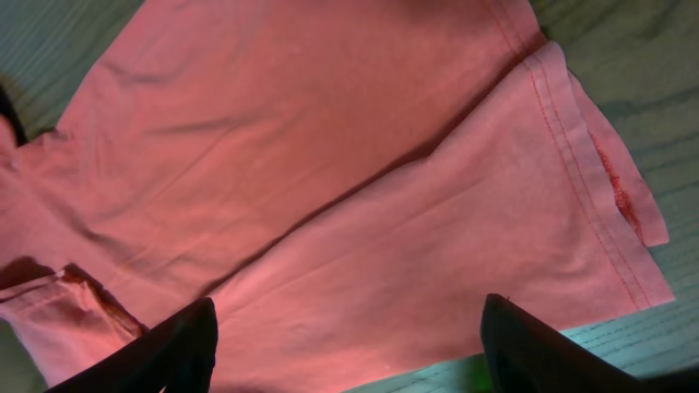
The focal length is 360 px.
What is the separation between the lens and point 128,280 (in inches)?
14.30

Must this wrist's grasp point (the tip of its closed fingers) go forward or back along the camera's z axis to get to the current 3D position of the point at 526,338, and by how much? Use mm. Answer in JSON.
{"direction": "back", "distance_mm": 22}

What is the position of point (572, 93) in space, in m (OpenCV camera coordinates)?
(0.129, -0.058, 0.199)

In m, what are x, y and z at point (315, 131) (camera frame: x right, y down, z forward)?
(-0.023, -0.047, 0.264)

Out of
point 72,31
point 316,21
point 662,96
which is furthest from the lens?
point 72,31

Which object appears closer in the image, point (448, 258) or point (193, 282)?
point (448, 258)

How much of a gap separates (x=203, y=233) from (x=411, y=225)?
188mm

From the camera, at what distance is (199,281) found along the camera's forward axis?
332 millimetres

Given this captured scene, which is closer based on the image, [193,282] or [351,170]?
[351,170]

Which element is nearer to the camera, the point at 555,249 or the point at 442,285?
the point at 555,249

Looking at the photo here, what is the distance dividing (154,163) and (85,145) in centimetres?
8.1

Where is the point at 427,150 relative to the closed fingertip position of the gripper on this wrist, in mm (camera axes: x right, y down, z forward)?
(55, -65, 144)

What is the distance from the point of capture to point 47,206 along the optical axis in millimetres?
376

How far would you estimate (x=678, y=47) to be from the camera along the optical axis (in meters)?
0.19

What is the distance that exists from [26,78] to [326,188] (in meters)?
0.33

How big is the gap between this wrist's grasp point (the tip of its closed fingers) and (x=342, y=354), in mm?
220

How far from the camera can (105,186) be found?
34.3 centimetres

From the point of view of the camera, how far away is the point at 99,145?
331 mm

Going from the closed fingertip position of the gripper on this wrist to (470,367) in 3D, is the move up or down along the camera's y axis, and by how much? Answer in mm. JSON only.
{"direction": "down", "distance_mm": 98}

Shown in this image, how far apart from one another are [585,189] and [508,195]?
0.04 m

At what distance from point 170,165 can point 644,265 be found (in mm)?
360

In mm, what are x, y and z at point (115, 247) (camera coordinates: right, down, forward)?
(-235, 53, 358)

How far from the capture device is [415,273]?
0.849ft

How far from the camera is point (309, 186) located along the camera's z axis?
271 mm

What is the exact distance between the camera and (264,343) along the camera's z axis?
321 mm

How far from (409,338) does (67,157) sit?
0.36 meters

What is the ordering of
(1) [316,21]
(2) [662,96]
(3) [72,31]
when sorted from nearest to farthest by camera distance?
(2) [662,96] → (1) [316,21] → (3) [72,31]
